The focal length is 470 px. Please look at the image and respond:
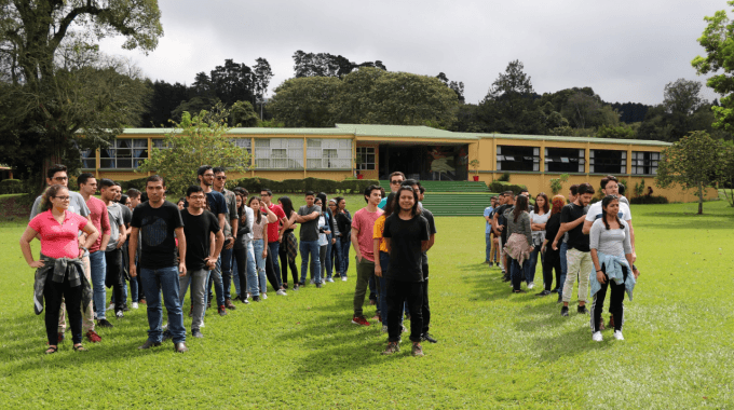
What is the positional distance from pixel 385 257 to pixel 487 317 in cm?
203

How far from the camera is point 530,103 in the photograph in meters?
65.1

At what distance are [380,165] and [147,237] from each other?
3558cm

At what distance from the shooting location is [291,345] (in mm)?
5520

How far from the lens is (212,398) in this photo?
13.5 ft

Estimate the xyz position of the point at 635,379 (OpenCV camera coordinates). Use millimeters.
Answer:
(2523, 1640, 4410)

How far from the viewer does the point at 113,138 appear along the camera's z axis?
29.8m

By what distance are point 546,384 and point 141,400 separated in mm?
3656

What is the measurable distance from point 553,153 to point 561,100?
43373 mm

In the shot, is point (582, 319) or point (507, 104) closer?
point (582, 319)

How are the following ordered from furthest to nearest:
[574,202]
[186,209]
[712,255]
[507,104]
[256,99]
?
1. [256,99]
2. [507,104]
3. [712,255]
4. [574,202]
5. [186,209]

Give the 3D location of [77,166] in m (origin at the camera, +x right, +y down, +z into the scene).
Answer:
(-17.96, -2.38, 29.06)

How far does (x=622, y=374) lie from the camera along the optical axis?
14.9 feet

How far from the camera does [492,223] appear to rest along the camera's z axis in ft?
35.0

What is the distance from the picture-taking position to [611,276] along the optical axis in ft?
18.0

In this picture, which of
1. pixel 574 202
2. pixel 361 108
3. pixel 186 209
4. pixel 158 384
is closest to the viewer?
pixel 158 384

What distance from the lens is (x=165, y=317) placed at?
703cm

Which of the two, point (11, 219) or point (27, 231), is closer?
point (27, 231)

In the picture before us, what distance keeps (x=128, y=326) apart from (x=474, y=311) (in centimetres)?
487

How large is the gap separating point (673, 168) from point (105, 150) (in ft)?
126

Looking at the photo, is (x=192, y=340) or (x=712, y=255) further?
(x=712, y=255)

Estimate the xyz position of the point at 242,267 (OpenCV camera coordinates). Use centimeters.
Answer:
(-202, 101, 759)

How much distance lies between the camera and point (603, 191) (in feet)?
20.2
